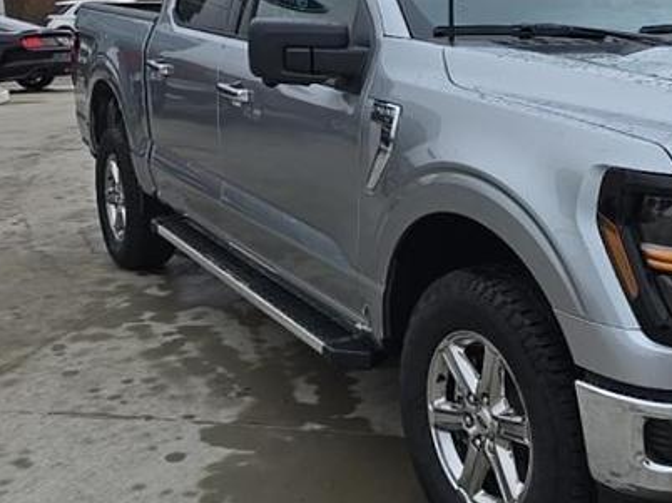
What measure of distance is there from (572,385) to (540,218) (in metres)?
0.41

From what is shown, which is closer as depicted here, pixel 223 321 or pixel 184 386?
pixel 184 386

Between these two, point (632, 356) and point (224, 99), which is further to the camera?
point (224, 99)

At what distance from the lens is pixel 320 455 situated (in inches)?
144

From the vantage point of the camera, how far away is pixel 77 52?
6514 millimetres

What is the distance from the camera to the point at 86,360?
15.6 ft

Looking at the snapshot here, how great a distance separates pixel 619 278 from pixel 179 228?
340 cm

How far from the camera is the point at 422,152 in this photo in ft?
9.45

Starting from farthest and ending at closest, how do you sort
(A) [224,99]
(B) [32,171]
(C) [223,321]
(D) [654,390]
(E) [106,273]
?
(B) [32,171] → (E) [106,273] → (C) [223,321] → (A) [224,99] → (D) [654,390]

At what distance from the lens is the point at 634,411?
7.23ft

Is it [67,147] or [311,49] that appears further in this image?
[67,147]

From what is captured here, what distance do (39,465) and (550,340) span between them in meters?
2.02

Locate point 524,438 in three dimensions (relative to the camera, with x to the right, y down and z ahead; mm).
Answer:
(483, 481, 2652)

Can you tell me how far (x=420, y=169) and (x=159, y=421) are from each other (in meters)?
1.67

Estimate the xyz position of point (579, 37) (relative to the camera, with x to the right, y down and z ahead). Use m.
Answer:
(0.76, -0.67, 3.13)

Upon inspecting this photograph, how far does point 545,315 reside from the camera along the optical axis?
99.1 inches

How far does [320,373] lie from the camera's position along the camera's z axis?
4.44 meters

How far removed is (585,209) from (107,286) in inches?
162

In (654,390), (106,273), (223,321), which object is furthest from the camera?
(106,273)

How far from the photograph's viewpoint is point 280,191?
3885 millimetres

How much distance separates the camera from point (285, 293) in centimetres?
408

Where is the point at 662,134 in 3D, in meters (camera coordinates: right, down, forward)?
(0.72, -0.26, 2.20)

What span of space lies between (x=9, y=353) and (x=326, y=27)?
8.41 feet
